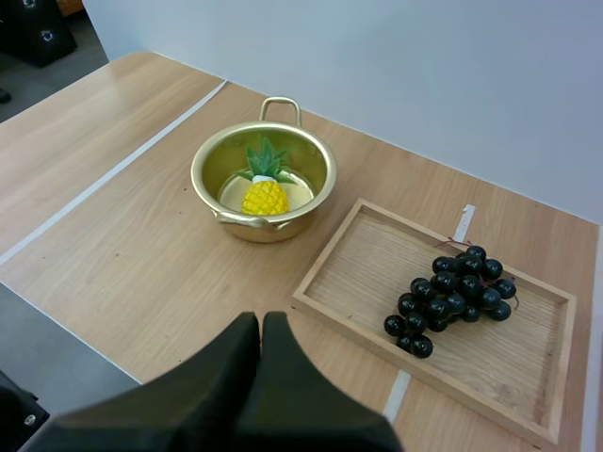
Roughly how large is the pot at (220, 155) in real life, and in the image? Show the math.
True size ≈ 16.0 cm
Edges: (231, 126), (304, 228)
Apparent size = √((304 − 231)² + (228 − 126)²) = 125 px
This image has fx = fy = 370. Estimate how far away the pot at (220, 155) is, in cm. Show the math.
Distance from the camera = focal length × true size ÷ apparent size = 370 × 16.0 ÷ 125 = 47.4 cm
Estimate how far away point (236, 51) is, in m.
0.58
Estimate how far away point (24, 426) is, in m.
0.31
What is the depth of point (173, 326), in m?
0.37
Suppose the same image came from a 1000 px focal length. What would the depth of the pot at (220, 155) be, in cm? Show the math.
Distance from the camera = focal length × true size ÷ apparent size = 1000 × 16.0 ÷ 125 = 128.0 cm
